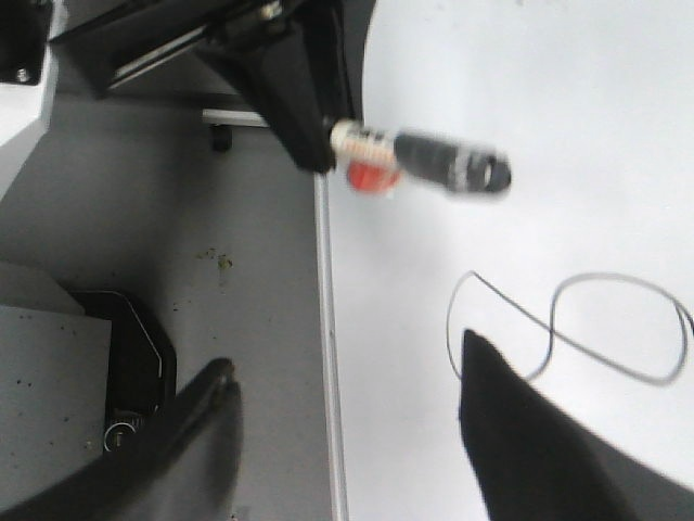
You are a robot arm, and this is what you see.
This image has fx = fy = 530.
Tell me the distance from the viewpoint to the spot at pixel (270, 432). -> 1098 millimetres.
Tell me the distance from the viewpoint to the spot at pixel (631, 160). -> 319 millimetres.
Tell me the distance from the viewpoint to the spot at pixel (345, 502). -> 432 millimetres.
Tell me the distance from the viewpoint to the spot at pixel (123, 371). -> 948 millimetres.
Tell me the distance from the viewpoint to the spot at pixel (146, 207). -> 1191 millimetres.
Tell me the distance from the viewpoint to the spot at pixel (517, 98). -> 384 millimetres.
